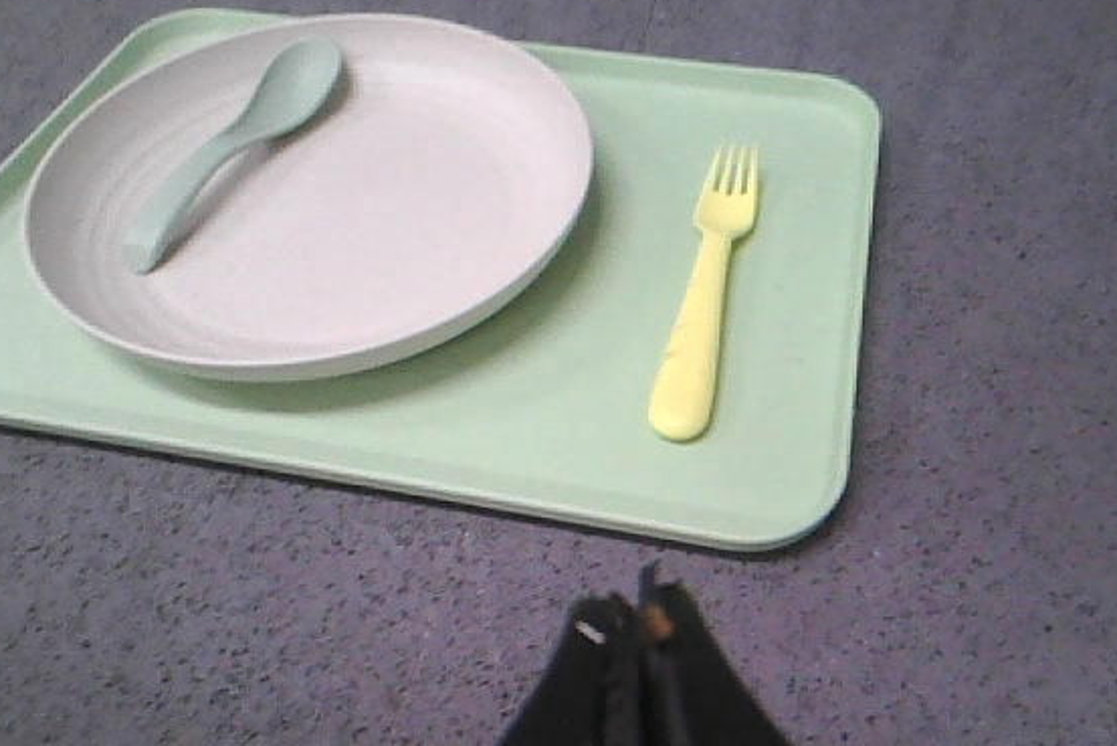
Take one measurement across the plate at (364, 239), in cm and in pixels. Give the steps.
Physical size ≈ 22.0 cm
Edge pixels: (35, 275), (587, 124)
Apparent size = √((587 - 35)² + (275 - 124)²) = 572 px
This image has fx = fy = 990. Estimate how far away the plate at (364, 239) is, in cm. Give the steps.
Depth = focal length · physical size / apparent size = 990 · 22.0 / 572 = 38.1 cm
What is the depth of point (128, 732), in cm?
28.8
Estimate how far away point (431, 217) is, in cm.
42.5
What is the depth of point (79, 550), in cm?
32.9
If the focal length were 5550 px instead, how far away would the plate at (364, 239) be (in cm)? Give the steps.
Depth = focal length · physical size / apparent size = 5550 · 22.0 / 572 = 213.5 cm
